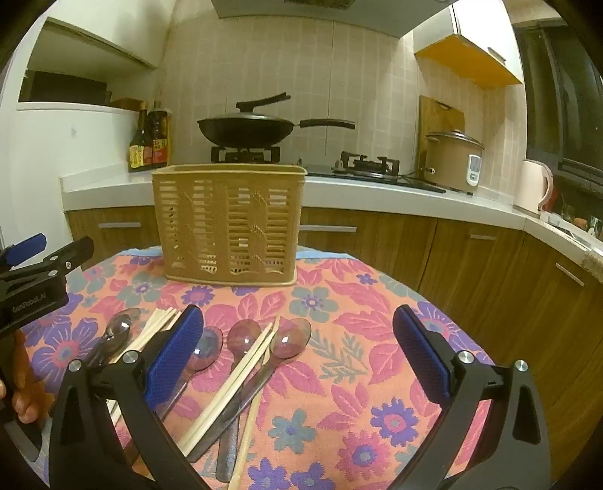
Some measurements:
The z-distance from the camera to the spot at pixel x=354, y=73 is 32.4 in.
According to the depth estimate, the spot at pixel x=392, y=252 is 20.9 in from the camera.
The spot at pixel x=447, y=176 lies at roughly 29.8 in from the camera.
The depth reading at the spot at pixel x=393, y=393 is 6.2 in.
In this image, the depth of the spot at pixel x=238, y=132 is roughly 22.4 in.
